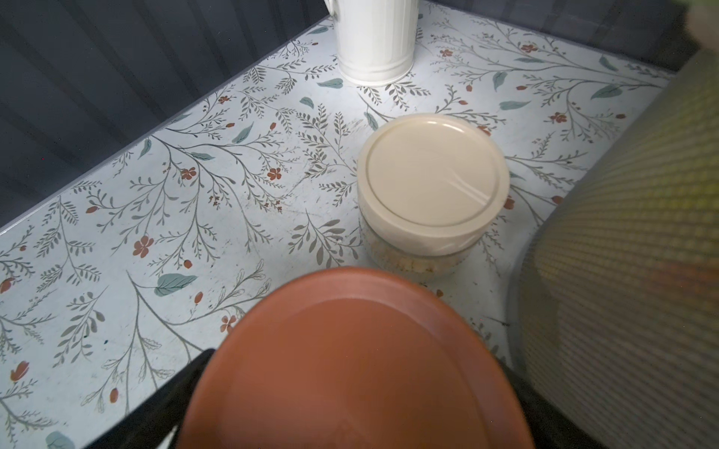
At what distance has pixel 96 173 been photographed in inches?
10.47

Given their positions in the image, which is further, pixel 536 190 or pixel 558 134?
pixel 558 134

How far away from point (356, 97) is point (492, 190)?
203 millimetres

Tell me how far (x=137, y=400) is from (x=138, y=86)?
32.0 centimetres

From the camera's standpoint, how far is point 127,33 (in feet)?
0.903

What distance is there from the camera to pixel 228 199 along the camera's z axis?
231mm

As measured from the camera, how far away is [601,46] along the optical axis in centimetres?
30.5

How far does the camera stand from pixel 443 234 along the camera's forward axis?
0.115 m

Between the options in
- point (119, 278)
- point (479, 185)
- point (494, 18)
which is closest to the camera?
point (479, 185)

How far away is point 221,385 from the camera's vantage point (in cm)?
6.3

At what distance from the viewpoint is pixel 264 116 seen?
28.1 centimetres

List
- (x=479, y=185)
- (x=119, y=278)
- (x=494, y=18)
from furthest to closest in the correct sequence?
1. (x=494, y=18)
2. (x=119, y=278)
3. (x=479, y=185)

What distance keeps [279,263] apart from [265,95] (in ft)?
0.667

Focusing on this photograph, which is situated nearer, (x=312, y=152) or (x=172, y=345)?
(x=172, y=345)

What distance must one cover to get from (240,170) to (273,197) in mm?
50

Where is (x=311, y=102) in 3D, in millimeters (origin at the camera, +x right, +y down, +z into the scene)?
(-42, -124, 284)

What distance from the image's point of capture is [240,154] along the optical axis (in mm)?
257

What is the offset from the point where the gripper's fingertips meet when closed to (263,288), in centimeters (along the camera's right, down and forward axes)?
(-6.4, -0.3, 9.3)

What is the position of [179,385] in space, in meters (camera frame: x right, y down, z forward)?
(-0.048, 0.044, 0.073)

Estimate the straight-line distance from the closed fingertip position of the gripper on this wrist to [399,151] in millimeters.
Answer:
102

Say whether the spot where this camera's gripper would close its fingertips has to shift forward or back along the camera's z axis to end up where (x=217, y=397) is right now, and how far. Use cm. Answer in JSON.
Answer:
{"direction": "back", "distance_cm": 3.4}

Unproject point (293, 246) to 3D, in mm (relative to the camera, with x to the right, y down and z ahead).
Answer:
(-44, 20, 202)

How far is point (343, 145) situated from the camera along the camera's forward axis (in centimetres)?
24.8

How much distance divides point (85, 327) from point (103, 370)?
4.0 centimetres

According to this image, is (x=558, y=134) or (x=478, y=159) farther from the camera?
(x=558, y=134)

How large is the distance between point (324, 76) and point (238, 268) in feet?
0.758

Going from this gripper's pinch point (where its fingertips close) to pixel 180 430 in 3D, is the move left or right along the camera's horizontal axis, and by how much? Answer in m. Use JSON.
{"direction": "left", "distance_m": 0.040}
